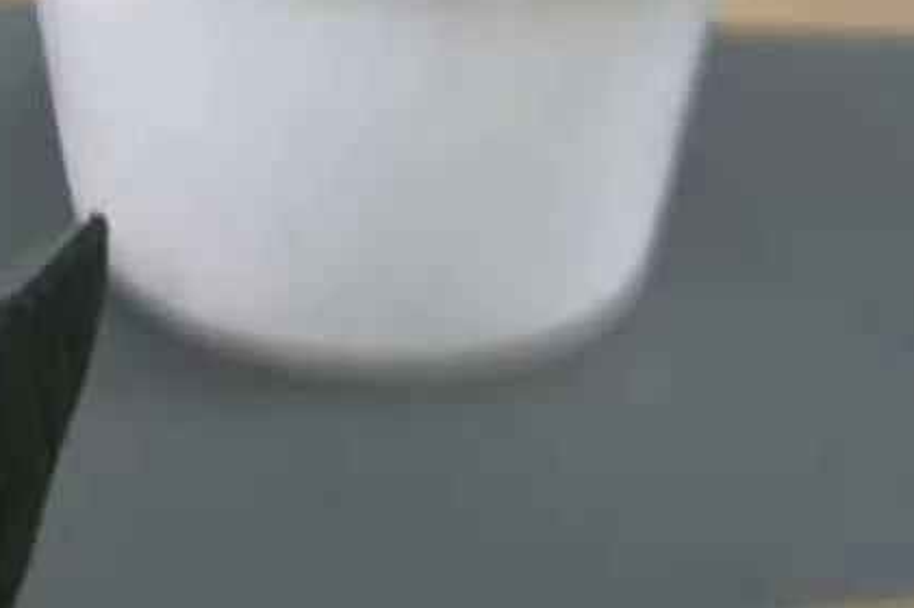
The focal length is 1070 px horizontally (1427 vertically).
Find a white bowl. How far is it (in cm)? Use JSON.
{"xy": [374, 40], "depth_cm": 25.2}
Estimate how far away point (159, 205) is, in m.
0.288
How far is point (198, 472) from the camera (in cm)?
26.3
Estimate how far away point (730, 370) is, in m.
0.329
